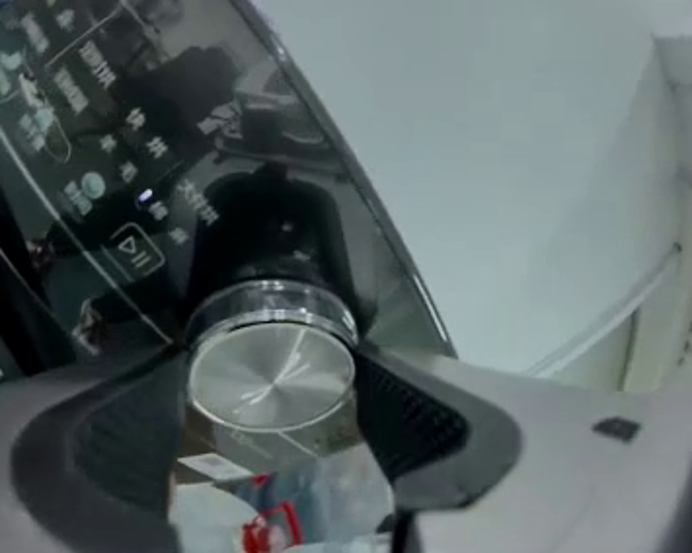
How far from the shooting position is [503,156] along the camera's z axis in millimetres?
865

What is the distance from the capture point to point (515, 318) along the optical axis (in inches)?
48.56

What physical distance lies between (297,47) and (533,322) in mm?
1402

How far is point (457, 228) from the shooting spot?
968 millimetres

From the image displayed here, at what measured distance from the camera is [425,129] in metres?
0.79

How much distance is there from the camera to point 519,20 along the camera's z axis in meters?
0.65

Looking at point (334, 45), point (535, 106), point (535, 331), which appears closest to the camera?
point (334, 45)

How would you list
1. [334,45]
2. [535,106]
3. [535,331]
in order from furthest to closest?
[535,331], [535,106], [334,45]

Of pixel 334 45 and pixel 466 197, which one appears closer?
pixel 334 45

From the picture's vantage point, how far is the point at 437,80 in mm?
720

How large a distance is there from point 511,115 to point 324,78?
595 millimetres

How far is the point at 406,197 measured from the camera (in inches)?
34.91

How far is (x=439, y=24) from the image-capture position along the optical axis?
63.7 cm

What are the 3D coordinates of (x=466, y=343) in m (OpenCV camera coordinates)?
(0.503, 0.288, 1.258)

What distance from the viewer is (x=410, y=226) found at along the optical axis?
3.083 feet

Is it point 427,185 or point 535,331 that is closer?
point 427,185

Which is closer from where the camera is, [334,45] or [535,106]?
[334,45]

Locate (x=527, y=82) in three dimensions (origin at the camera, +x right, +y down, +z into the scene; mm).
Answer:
(601, -555, 752)

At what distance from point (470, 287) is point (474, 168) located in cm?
43.7

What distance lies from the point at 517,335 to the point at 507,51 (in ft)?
3.65

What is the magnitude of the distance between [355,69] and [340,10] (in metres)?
0.17

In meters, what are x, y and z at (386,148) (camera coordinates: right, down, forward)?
(0.129, -0.359, 0.801)

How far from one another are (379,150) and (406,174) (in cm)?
11.1
